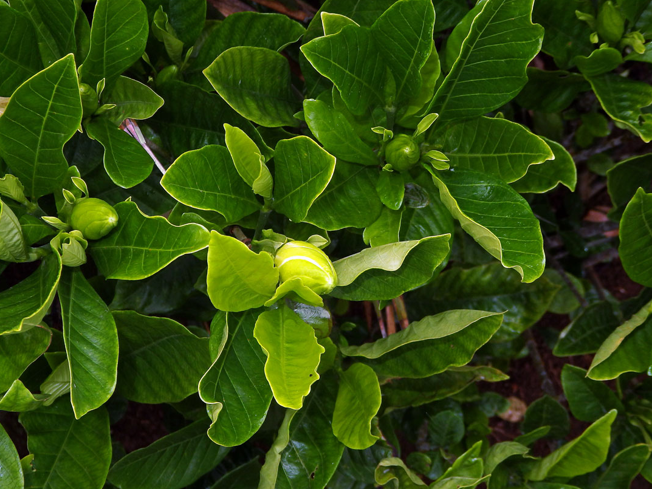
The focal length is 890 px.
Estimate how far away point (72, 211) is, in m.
0.432
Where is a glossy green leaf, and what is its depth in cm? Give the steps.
Pixel: (432, 341)
Edges: (345, 355), (501, 322)
Span in the image = √((501 − 345)² + (355 − 322)²) = 159 px
Real span ≈ 8.8 cm
Depth = focal length × real span / span in the image = 890 × 8.8 / 159 = 49.3 cm
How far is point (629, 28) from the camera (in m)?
0.540
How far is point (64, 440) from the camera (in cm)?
47.5
